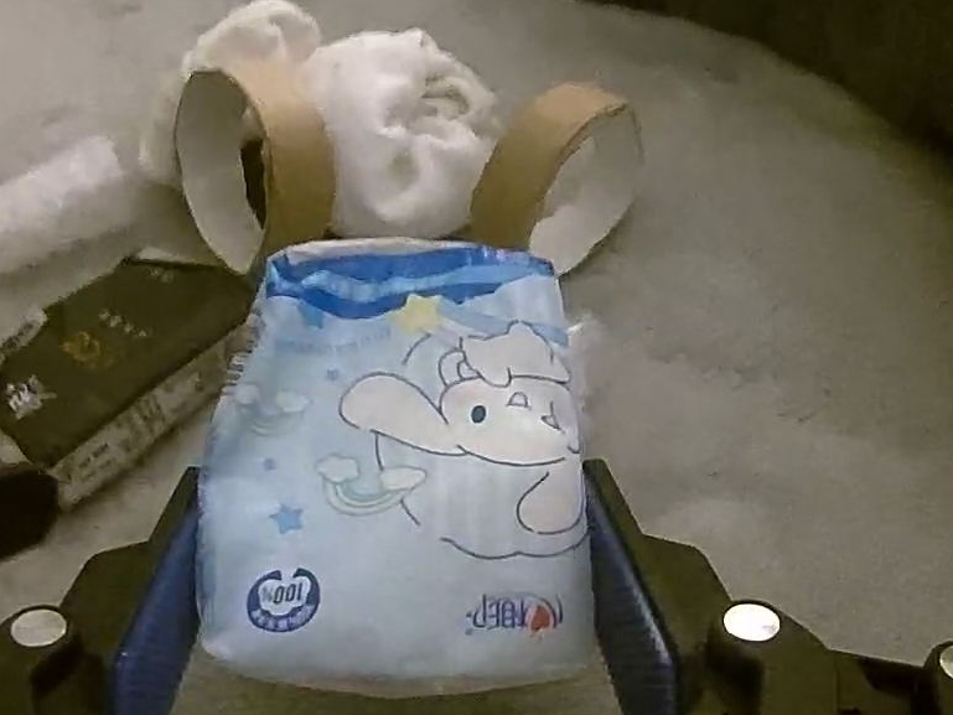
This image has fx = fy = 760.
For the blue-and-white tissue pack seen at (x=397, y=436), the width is 58 millimeters.
